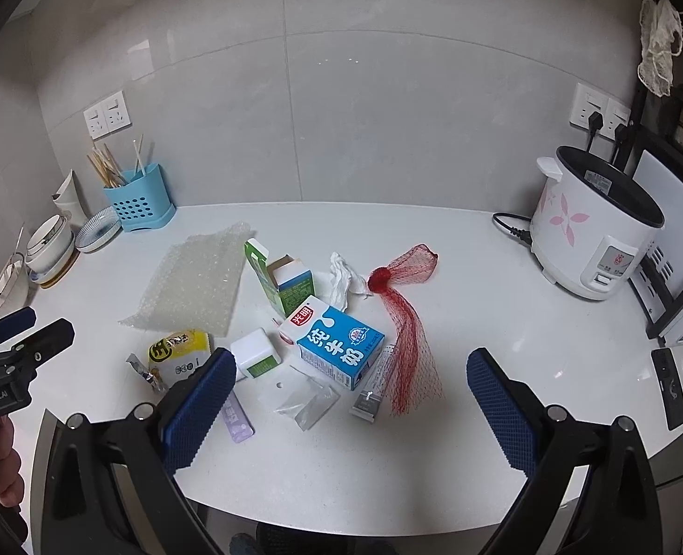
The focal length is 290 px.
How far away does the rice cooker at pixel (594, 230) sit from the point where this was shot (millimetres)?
approximately 281 millimetres
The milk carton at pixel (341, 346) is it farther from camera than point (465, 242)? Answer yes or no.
no
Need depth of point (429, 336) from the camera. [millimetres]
approximately 355 millimetres
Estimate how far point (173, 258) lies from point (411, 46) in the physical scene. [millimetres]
approximately 554 millimetres
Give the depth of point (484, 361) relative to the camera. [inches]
approximately 3.7 inches
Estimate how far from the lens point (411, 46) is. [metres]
approximately 0.325 metres
